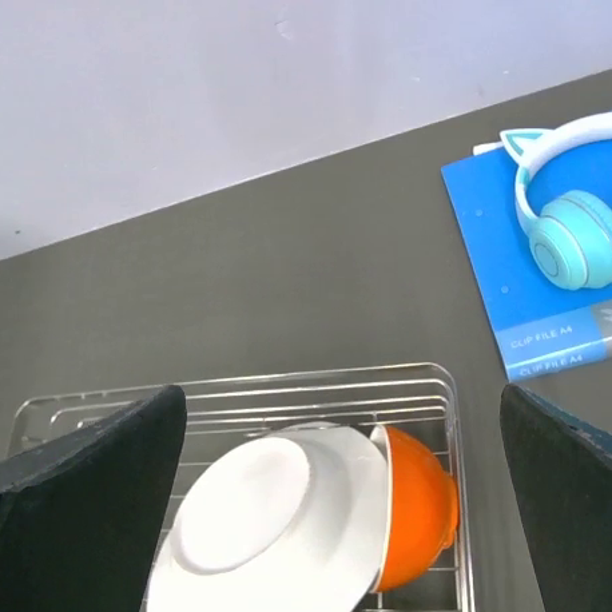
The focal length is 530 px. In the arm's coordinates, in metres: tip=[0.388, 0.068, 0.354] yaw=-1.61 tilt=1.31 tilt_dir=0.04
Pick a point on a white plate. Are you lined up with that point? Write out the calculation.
White plate: pixel (275, 535)
Spot straight below the gripper: (450, 493)
Error right in the image ≈ -0.107 m
Error up in the image ≈ -0.028 m
Image right, in the arm's axes = (cos(yaw), sin(yaw)) = (cos(-1.61), sin(-1.61)) = (-0.039, -0.999)
Image up, in the arm's axes = (-sin(yaw), cos(yaw)) = (0.999, -0.039)
Move = error right × image right + error up × image up = -0.107 × (-0.039, -0.999) + (-0.028) × (0.999, -0.039) = (-0.024, 0.108) m
Goal = tip + move = (0.388, 0.068) + (-0.024, 0.108) = (0.364, 0.176) m
Distance to move = √((-0.024)² + 0.108²) = 0.111 m
Lined up (within 0.02 m)? 0.111 ≥ 0.02, so no
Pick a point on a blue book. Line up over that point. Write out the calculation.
Blue book: pixel (569, 301)
Spot straight below the gripper: (450, 493)
Error right in the image ≈ 0.112 m
Error up in the image ≈ 0.167 m
Image right, in the arm's axes = (cos(yaw), sin(yaw)) = (cos(-1.61), sin(-1.61)) = (-0.039, -0.999)
Image up, in the arm's axes = (-sin(yaw), cos(yaw)) = (0.999, -0.039)
Move = error right × image right + error up × image up = 0.112 × (-0.039, -0.999) + 0.167 × (0.999, -0.039) = (0.162, -0.118) m
Goal = tip + move = (0.388, 0.068) + (0.162, -0.118) = (0.550, -0.050) m
Distance to move = √(0.162² + (-0.118)²) = 0.200 m
Lined up to begin with (within 0.02 m)? 0.200 ≥ 0.02, so no
